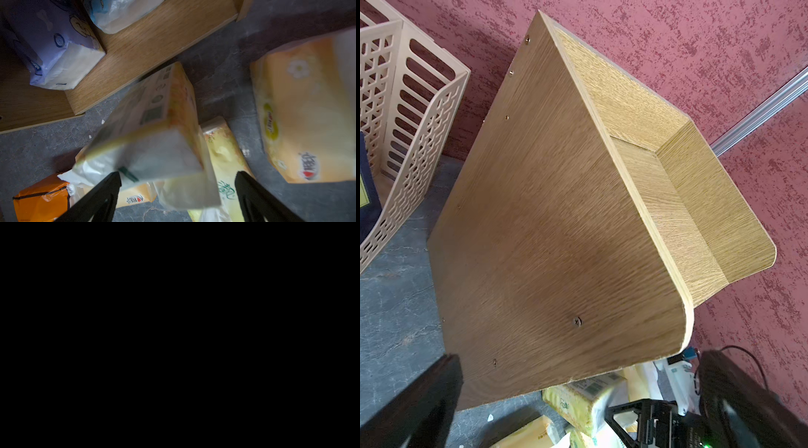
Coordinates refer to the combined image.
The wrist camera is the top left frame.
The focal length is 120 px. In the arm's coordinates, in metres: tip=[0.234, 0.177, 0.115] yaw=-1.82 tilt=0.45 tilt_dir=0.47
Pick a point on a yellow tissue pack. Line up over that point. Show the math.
Yellow tissue pack: at (304, 119)
Spot straight below the gripper: (197, 134)
Error right in the picture ≈ 0.100 m
Error up in the picture ≈ 0.040 m
Picture right, in the arm's axes = (cos(yaw), sin(yaw)) = (cos(-1.82), sin(-1.82)) = (-0.247, -0.969)
Picture up, in the arm's axes = (-sin(yaw), cos(yaw)) = (0.969, -0.247)
Move = error right × picture right + error up × picture up = 0.100 × (-0.247, -0.969) + 0.040 × (0.969, -0.247) = (0.014, -0.107) m
Target = tip + move = (0.234, 0.177) + (0.014, -0.107) = (0.248, 0.070) m
Length of the move = √(0.014² + (-0.107)²) = 0.108 m
Already lined up (within 0.02 m)? 0.108 ≥ 0.02, so no
